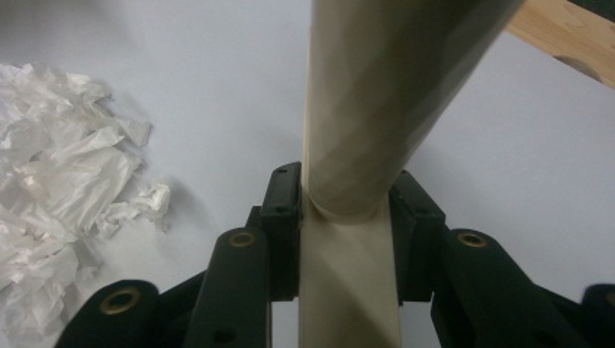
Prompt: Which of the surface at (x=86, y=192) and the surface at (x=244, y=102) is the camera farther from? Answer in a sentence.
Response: Out of the surface at (x=86, y=192) and the surface at (x=244, y=102), the one further from the camera is the surface at (x=244, y=102).

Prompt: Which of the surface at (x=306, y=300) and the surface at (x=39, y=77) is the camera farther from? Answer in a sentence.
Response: Out of the surface at (x=306, y=300) and the surface at (x=39, y=77), the one further from the camera is the surface at (x=39, y=77).

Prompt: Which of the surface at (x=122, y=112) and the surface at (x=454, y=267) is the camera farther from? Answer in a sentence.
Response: Out of the surface at (x=122, y=112) and the surface at (x=454, y=267), the one further from the camera is the surface at (x=122, y=112).

